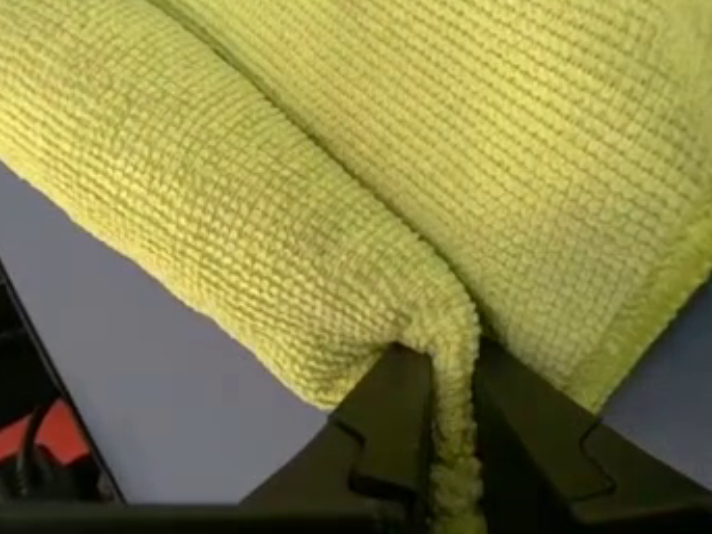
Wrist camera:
How far forward along the gripper's pointing direction does the roll at x=154, y=188 sit relative to the gripper's fingertips (metres)? Answer: 0.020 m.
How far left or right should I steer the arm to line up with the roll at x=154, y=188 (metres)? Answer: Left by 0.049 m.
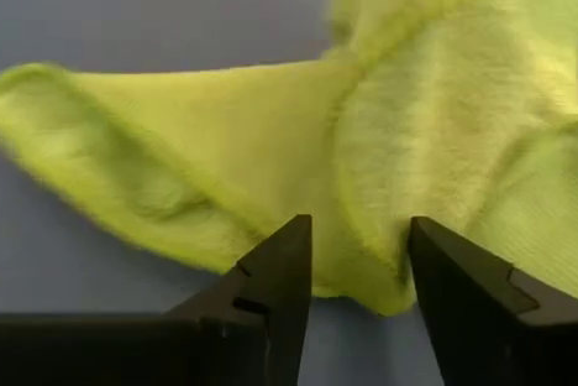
How far left or right should I steer the arm to line up with the towel at x=362, y=265 (metres)? Answer: Right by 0.002 m.
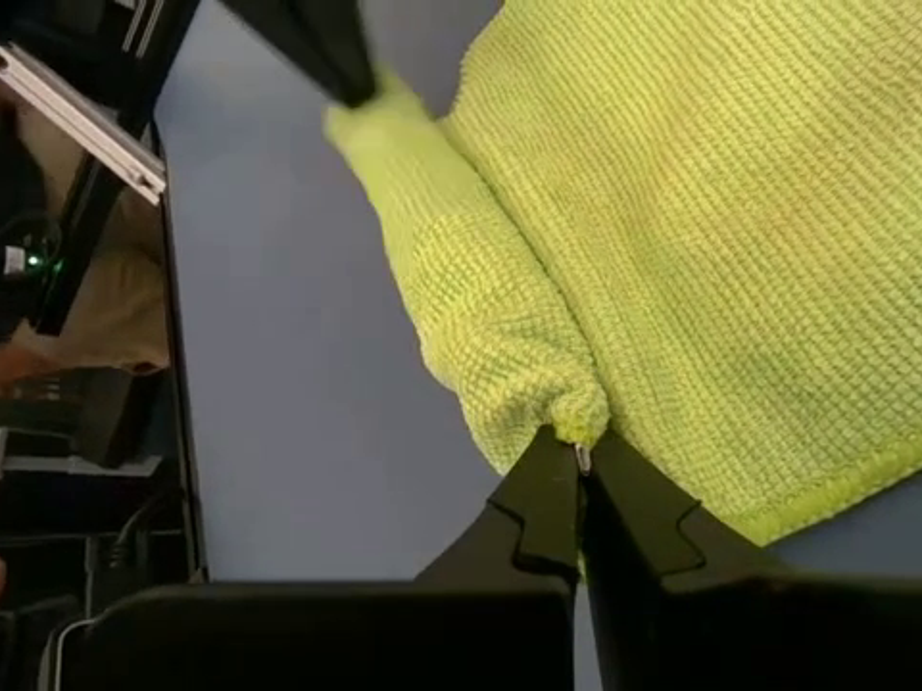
How far left or right should I steer the arm to line up with the towel at x=794, y=229 (metres)? Answer: Right by 0.044 m.
